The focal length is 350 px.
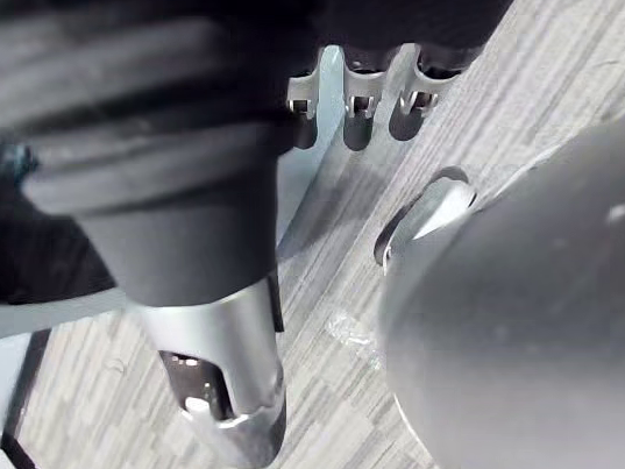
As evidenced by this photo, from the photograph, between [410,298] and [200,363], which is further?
[410,298]

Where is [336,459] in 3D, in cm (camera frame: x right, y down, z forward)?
(4.6, 42.8, 67.6)

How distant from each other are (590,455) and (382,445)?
0.652 metres

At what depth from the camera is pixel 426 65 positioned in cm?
12.4

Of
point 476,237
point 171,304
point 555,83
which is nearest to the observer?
point 171,304

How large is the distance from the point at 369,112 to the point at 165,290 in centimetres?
14.8

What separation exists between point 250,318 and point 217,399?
0.71 inches

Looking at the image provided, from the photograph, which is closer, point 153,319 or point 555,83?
point 153,319

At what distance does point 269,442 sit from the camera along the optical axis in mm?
82

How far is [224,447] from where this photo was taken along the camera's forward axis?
79mm

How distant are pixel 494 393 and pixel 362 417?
617 mm

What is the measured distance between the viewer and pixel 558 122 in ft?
1.614

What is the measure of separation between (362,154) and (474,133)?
0.171 meters

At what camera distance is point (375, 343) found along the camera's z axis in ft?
2.053

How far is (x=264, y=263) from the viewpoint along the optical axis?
0.068 m

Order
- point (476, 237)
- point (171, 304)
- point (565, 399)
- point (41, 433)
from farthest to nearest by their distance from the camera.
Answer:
point (41, 433), point (476, 237), point (565, 399), point (171, 304)

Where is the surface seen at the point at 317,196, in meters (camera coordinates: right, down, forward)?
(0.008, -0.070, 0.642)

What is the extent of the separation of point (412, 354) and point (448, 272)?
38 mm

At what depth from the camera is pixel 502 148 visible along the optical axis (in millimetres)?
520

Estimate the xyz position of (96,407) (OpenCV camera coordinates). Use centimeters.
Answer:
(-61.8, 49.5, 98.9)

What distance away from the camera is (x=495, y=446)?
0.103 metres

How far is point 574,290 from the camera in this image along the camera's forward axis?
8.9 cm
